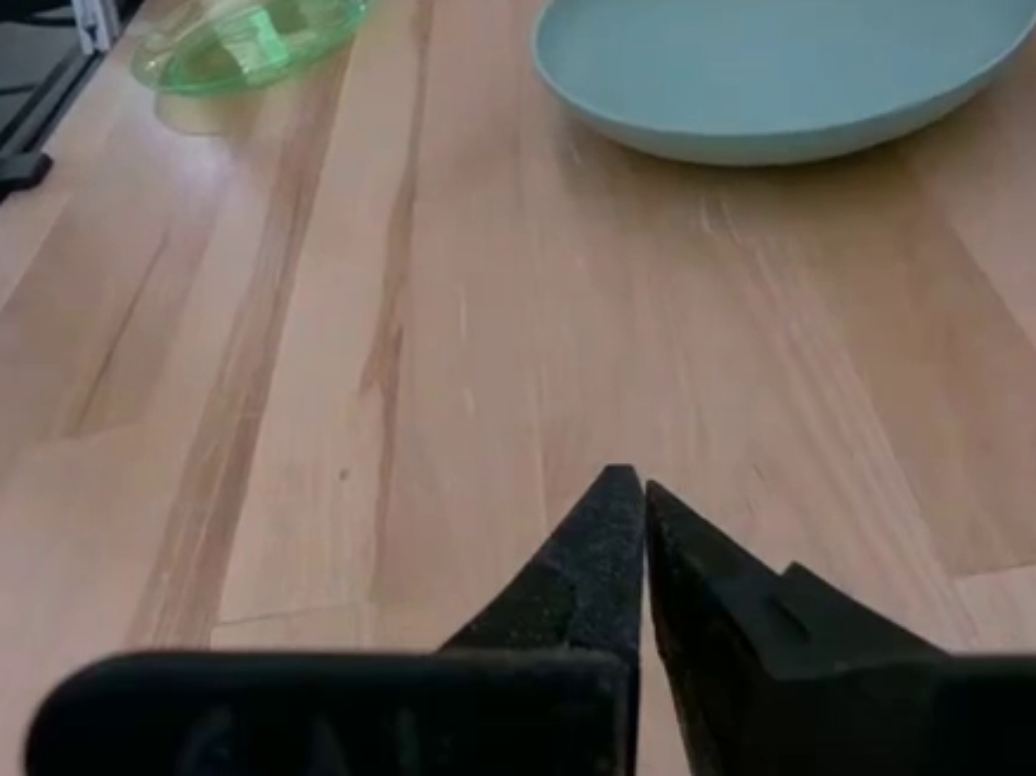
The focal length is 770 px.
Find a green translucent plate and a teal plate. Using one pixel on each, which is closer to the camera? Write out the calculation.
Green translucent plate: at (259, 27), depth ≈ 48.1 cm
Teal plate: at (748, 48), depth ≈ 33.4 cm
Compare the depths: 33.4 < 48.1
Answer: teal plate
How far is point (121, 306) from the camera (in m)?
0.312
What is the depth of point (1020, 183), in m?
0.254
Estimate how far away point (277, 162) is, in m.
0.364
